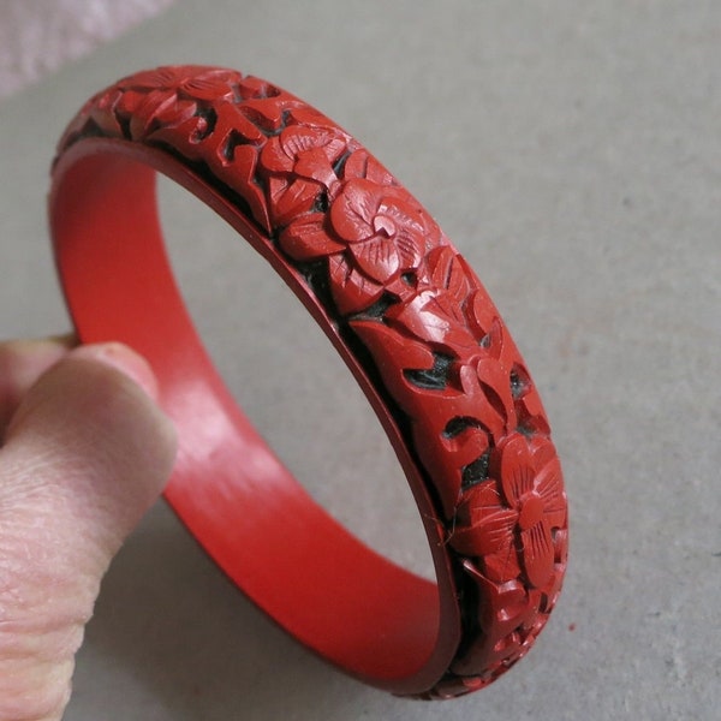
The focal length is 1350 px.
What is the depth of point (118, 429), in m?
0.173
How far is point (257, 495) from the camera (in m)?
0.198
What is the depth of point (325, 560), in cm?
18.9
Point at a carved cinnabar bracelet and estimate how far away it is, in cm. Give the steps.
Position in the image: (382, 345)
Edge pixels: (132, 76), (507, 667)
Span in pixels = sqrt((507 - 132)^2 + (667 - 76)^2) = 700 px
Physical span: about 7.6 cm
Depth = focal length * physical span / span in pixels = 1350 * 7.6 / 700 = 14.7 cm
